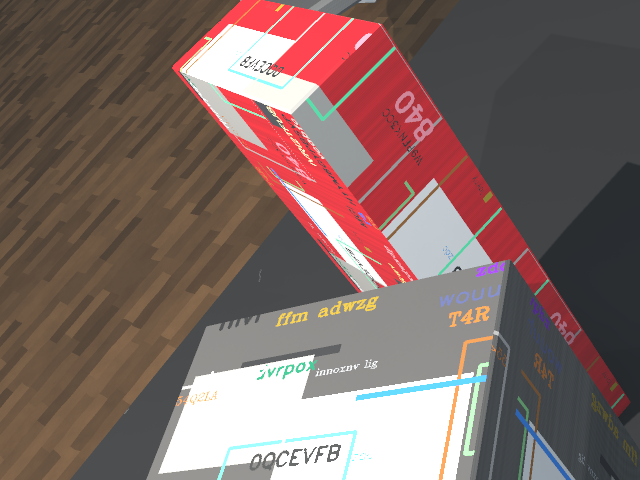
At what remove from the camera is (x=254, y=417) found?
24.6 centimetres

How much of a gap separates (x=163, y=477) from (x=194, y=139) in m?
2.063

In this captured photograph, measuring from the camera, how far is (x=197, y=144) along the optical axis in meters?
2.253

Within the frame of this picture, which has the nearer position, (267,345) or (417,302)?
(417,302)

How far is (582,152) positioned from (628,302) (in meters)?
0.108

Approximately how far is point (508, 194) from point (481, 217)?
0.652 feet

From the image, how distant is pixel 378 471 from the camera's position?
8.34 inches

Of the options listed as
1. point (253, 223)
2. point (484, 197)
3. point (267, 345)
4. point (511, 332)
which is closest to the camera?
point (511, 332)

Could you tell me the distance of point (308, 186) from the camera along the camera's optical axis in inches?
13.32

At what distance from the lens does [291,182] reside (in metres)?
0.354

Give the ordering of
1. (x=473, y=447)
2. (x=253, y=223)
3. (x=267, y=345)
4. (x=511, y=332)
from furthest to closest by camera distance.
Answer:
(x=253, y=223) > (x=267, y=345) > (x=511, y=332) > (x=473, y=447)

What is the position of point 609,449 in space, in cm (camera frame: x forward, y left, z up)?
(26.0, -7.4, -5.4)

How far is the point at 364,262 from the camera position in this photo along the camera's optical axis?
366mm

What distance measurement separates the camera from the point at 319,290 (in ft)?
1.826

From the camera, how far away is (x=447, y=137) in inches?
12.31

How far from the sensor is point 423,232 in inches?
12.55

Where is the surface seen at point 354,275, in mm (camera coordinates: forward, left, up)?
(401, -14, -14)

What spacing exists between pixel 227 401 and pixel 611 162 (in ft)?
0.987

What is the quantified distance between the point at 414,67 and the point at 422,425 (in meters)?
0.476

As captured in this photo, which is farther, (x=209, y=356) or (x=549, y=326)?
(x=209, y=356)

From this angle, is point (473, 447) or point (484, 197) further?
point (484, 197)

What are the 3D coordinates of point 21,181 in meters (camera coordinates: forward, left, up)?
(2.699, 0.793, 0.155)

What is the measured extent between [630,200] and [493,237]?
162 mm
